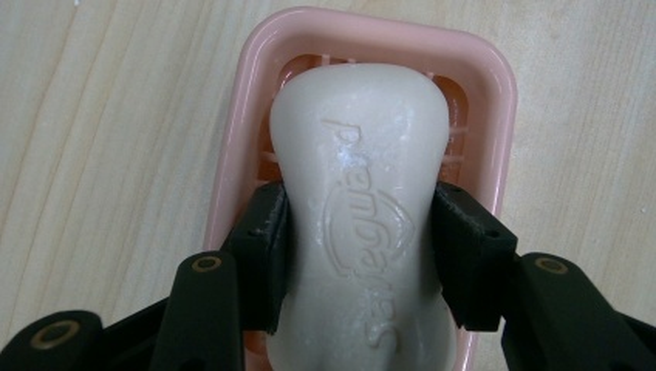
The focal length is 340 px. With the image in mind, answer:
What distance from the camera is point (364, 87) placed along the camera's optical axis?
0.079 meters

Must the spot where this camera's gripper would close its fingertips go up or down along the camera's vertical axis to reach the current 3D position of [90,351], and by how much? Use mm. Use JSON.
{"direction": "down", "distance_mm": 18}

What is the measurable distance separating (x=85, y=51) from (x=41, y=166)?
5.0 cm

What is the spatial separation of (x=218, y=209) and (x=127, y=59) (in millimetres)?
82

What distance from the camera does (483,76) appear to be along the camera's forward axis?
10.3cm

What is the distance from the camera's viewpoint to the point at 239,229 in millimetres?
70

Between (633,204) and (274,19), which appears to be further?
(633,204)

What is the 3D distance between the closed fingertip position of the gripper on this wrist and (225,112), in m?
0.066

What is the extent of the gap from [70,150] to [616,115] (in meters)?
0.217

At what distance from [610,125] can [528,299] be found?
112 mm

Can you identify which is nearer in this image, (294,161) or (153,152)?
(294,161)

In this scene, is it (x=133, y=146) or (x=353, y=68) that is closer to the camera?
(x=353, y=68)

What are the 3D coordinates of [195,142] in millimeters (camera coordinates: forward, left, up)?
(134, 53, 17)

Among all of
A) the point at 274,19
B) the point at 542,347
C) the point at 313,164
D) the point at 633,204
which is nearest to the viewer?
the point at 542,347

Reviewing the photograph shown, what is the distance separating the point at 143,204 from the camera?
133 millimetres

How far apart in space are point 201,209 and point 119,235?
3.5cm

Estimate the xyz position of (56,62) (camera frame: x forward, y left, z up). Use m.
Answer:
(0.135, 0.111, 0.050)

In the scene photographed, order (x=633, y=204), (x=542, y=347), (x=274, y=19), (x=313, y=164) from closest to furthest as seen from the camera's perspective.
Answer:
(x=542, y=347), (x=313, y=164), (x=274, y=19), (x=633, y=204)

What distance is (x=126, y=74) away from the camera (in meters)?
0.135

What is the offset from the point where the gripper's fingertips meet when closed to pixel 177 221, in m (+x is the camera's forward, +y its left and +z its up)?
(0.019, 0.070, -0.007)

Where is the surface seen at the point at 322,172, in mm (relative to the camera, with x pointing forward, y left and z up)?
(76, 1, 3)

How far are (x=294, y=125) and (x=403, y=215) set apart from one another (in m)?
0.032

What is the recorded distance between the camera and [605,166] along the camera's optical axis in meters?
0.130

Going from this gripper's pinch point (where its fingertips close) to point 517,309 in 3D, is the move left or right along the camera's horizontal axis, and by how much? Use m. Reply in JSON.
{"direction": "right", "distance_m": 0.026}

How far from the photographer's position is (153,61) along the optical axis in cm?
13.4

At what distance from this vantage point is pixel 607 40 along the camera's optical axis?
0.131 meters

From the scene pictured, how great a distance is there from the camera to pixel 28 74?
13.6 cm
